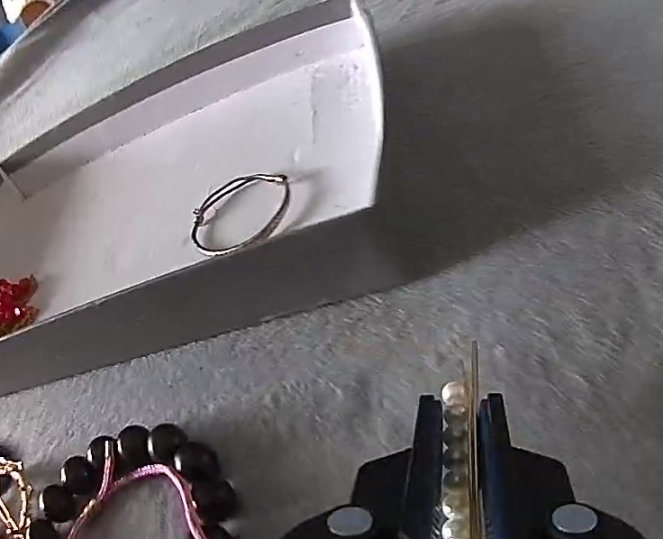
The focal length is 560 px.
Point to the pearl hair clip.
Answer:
(458, 501)

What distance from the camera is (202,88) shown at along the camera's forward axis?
32.9cm

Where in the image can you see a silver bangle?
(240, 214)

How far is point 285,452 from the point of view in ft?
0.54

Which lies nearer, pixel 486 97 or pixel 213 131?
pixel 486 97

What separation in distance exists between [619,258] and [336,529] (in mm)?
131

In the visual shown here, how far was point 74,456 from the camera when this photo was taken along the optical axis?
19.7 centimetres

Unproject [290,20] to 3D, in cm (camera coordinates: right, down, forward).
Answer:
(-2.9, -14.4, 30.2)

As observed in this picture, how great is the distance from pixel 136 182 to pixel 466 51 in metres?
0.20

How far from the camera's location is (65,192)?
350 mm

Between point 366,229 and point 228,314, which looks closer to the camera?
point 366,229

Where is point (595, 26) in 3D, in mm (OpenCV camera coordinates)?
(138, -136, 258)

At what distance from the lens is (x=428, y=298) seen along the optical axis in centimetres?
18.0

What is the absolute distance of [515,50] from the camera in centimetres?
26.5

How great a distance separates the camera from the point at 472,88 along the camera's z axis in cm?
25.4

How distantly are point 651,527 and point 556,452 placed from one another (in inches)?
1.29

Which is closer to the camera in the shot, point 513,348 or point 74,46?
point 513,348

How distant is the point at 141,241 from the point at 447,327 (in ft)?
0.55

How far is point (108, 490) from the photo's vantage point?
17.3 cm
